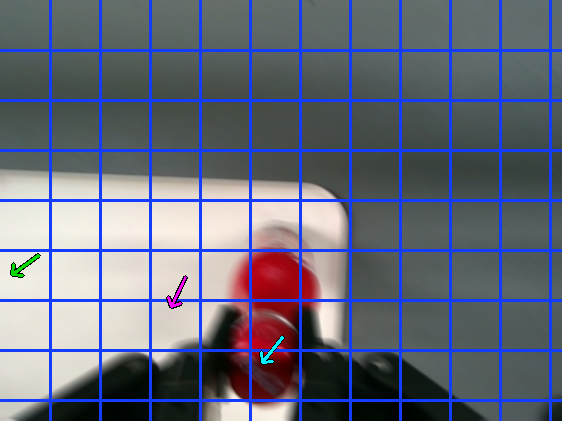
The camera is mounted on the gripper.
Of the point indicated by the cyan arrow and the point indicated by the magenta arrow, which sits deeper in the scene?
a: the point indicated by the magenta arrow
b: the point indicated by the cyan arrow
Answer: a
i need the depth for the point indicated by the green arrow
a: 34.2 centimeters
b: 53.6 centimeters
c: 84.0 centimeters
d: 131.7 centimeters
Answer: a
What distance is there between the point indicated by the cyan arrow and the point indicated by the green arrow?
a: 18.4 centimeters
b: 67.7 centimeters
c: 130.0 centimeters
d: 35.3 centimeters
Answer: d
